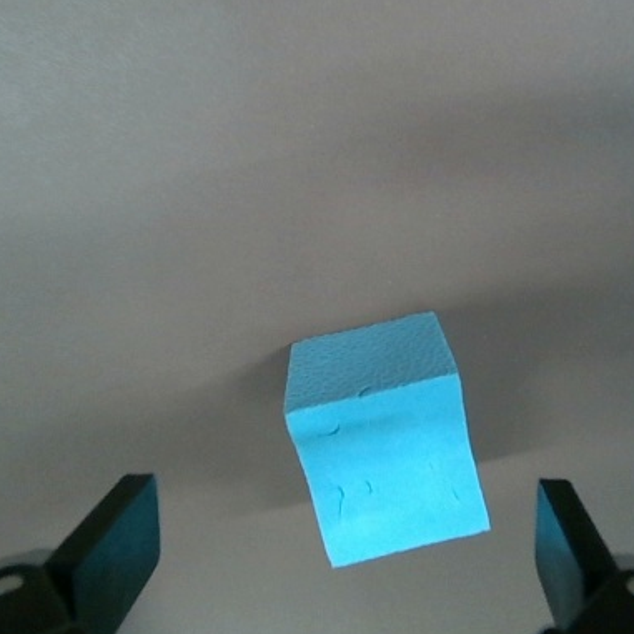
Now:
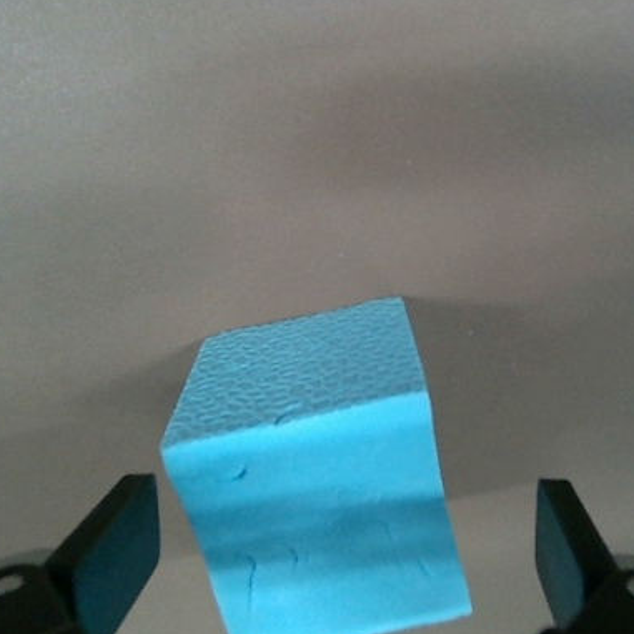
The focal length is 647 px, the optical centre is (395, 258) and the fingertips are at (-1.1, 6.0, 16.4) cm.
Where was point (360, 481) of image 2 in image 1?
[414, 435]
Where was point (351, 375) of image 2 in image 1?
[406, 364]
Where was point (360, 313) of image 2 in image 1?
[405, 323]
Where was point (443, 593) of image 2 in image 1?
[470, 515]
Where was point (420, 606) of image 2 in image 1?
[454, 524]
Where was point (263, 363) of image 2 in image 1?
[341, 359]
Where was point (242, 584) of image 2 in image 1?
[335, 508]
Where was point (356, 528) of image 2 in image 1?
[411, 468]
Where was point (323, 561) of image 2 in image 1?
[389, 492]
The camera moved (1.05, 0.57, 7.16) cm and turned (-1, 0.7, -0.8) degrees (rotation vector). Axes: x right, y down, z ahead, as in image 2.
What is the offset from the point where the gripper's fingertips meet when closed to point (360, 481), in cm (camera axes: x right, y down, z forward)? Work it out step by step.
Same point in image 1: (414, 435)
Lens distortion: small
Without the rotation = (414, 435) rotated by (1, -0.7, 0.8) degrees = (404, 423)
Parallax in y = 423 − 481 = -58 px
Pixels from centre = 423 − 258 = 165 px
Depth = (focal length × move down − pixels from centre × move ahead) ÷ parallax = (647 × 0.57 − 165 × 7.16) ÷ (-58) = (368.79 − 1181.4) ÷ (-58) = -812.61 ÷ (-58) = 14.0 cm
Right of the camera = (x − centre x) × depth ÷ focal length = (360 − 395) × 14.0 ÷ 647 = -0.8 cm
Down from the camera = (y − centre y) × depth ÷ focal length = (481 − 258) × 14.0 ÷ 647 = 4.8 cm
Offset = (right, down, depth) − fingertips = (-0.8, 4.8, 14.0) − (-1.1, 6.0, 16.4) = (0.3, -1.2, -2.4) cm
Would closing now pinch that exact spot? maybe
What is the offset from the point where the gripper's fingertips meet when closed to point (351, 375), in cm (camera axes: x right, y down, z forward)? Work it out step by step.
Same point in image 1: (406, 364)
Lens distortion: small
Without the rotation = (406, 364) rotated by (1, -0.7, 0.8) degrees = (397, 353)
Parallax in x = 397 − 351 = 46 px
Pixels from centre = 397 − 395 = 2 px
Depth = (focal length × move right − pixels from centre × move ahead) ÷ parallax = (647 × 1.05 − 2 × 7.16) ÷ 46 = (679.35 − 14.32) ÷ 46 = 665.03 ÷ 46 = 14.5 cm
Right of the camera = (x − centre x) × depth ÷ focal length = (351 − 395) × 14.5 ÷ 647 = -1.0 cm
Down from the camera = (y − centre y) × depth ÷ focal length = (375 − 258) × 14.5 ÷ 647 = 2.6 cm
Offset = (right, down, depth) − fingertips = (-1.0, 2.6, 14.5) − (-1.1, 6.0, 16.4) = (0.1, -3.4, -1.9) cm
Would closing now pinch that exact spot? no
